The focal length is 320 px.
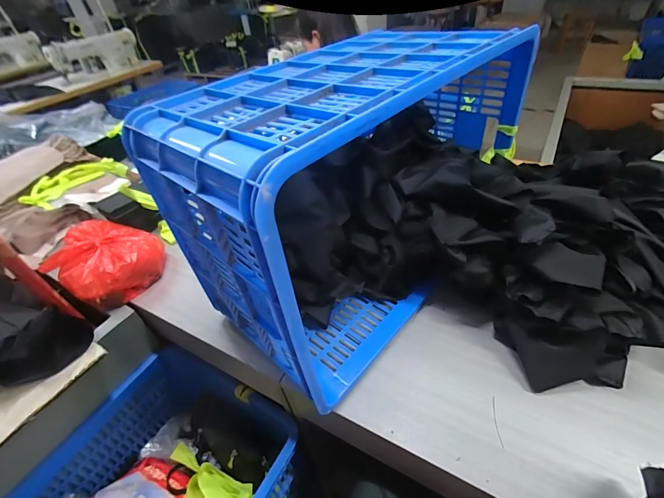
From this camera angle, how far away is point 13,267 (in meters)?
0.494

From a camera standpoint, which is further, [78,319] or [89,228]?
[89,228]

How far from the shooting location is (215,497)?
67.4 cm

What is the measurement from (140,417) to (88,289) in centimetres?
32.7

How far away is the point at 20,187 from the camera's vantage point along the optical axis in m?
1.035

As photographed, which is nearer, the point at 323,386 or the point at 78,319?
the point at 323,386

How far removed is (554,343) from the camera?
488 mm

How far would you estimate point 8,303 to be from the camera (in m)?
0.629

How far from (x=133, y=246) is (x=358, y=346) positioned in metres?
0.544

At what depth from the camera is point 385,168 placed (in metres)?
0.645

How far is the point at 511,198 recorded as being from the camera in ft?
1.827

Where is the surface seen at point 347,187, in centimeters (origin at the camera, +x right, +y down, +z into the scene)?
(2.9, -11.4, 60.2)

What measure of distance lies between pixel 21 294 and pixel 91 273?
0.123 m

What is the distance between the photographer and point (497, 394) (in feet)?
1.621

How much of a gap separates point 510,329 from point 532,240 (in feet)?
0.499

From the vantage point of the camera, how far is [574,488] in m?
0.410

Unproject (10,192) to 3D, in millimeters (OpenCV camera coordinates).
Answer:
(-999, -175, 1016)

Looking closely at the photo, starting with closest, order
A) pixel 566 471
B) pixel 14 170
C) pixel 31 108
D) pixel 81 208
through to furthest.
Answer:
1. pixel 566 471
2. pixel 81 208
3. pixel 14 170
4. pixel 31 108

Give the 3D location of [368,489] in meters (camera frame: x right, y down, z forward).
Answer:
(0.060, 0.385, 0.518)

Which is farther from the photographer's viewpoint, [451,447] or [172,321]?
[172,321]

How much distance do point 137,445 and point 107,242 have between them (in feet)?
1.609

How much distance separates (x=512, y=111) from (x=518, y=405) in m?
0.513

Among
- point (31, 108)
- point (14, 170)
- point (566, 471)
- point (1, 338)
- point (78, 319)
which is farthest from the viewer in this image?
point (31, 108)
